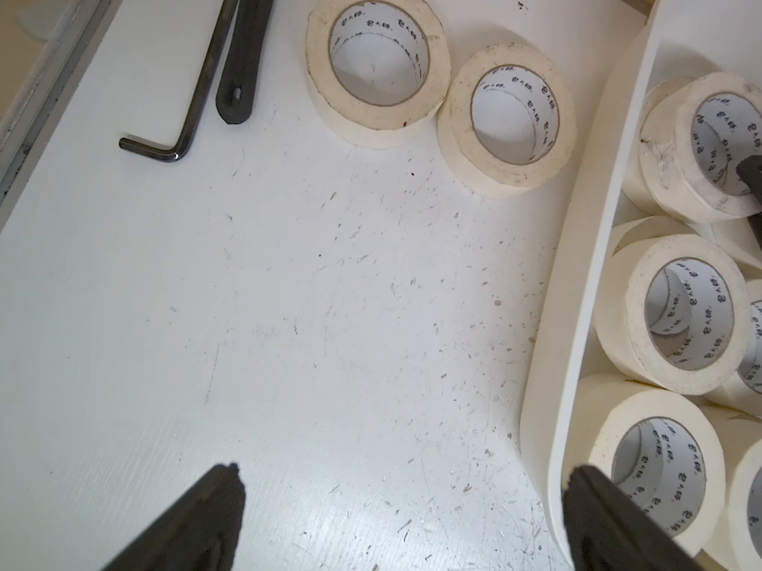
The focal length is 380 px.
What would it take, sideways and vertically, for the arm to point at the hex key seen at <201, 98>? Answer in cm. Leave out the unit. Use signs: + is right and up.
-16.0, 6.3

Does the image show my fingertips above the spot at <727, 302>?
no

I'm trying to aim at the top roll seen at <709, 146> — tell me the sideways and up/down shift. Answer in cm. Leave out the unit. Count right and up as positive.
28.2, 2.2

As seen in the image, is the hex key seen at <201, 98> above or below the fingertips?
above

